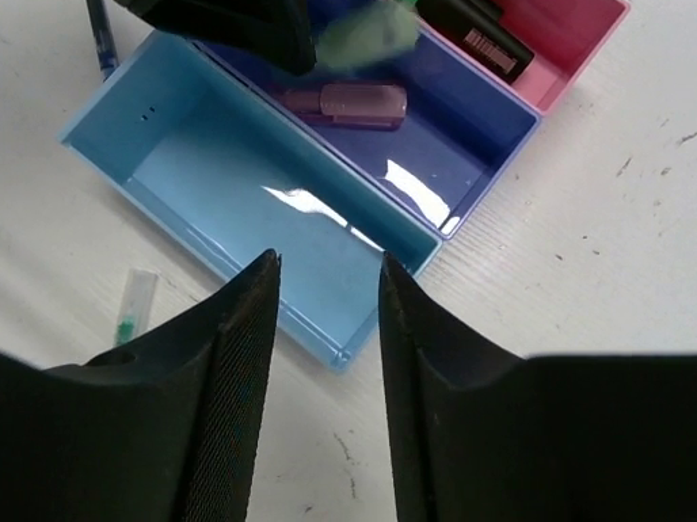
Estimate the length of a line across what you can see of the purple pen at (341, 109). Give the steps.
Real size: about 2.4 cm
Edges: (341, 83), (341, 125)
Apparent size = 125 - 83 = 42 px
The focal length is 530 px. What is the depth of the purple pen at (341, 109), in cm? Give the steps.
Distance from the camera = focal length * real size / apparent size = 530 * 2.4 / 42 = 30.3 cm
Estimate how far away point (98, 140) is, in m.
0.259
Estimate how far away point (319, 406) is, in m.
0.291
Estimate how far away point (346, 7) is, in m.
0.280
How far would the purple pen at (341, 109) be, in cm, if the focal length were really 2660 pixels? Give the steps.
Distance from the camera = focal length * real size / apparent size = 2660 * 2.4 / 42 = 152.0 cm
